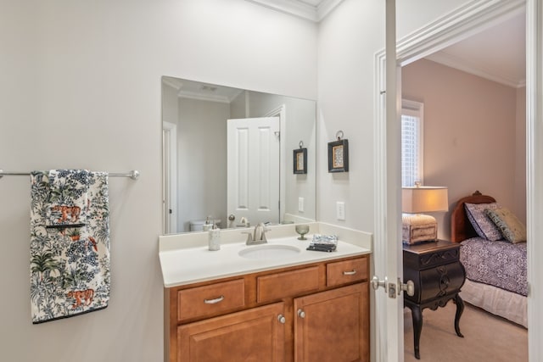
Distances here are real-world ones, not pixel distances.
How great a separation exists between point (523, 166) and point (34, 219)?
5381 millimetres

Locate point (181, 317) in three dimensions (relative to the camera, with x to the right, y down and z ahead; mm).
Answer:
(-418, 639, 1226)

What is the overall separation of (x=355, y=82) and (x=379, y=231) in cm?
103

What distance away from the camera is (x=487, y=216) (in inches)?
117

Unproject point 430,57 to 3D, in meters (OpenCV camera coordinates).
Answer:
(1.73, -1.35, 2.85)

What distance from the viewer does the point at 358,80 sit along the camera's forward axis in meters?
1.82

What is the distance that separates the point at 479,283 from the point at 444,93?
207 centimetres

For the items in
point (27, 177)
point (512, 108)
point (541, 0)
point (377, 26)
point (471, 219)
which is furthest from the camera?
point (512, 108)

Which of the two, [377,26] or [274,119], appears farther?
[274,119]

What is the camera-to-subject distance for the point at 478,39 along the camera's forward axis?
100 inches

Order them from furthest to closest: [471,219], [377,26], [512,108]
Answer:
[512,108] > [471,219] > [377,26]

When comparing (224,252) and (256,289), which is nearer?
(256,289)

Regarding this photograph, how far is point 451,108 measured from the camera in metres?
3.08

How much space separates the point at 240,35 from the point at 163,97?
0.74m

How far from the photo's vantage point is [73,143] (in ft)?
4.83

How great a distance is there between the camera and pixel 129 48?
1.60m

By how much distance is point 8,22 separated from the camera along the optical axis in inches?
53.3

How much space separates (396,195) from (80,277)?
5.03 feet

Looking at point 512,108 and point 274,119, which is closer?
point 274,119

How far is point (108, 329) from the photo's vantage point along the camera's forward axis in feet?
4.92

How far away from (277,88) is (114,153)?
1.23 meters

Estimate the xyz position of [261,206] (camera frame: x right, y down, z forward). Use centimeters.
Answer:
(-8, 20, 205)

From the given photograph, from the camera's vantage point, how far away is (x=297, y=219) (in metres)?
2.16
